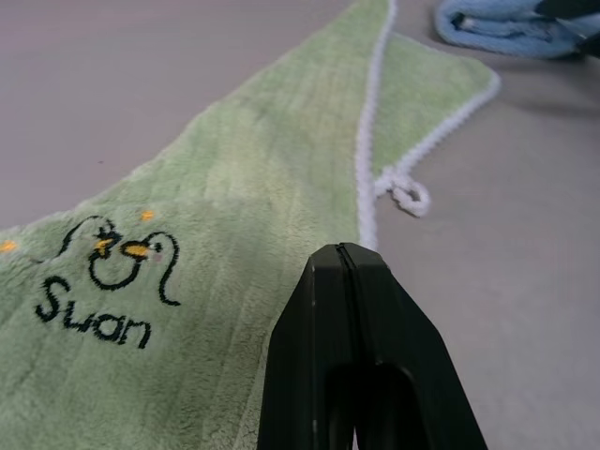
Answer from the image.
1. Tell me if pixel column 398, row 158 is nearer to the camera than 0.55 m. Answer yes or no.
Yes
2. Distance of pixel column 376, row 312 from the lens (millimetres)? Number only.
65
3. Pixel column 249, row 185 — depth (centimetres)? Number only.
18.2
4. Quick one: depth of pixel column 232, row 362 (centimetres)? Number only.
12.0
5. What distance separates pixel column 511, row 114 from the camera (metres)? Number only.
0.281
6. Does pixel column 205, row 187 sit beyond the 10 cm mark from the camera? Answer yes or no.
Yes
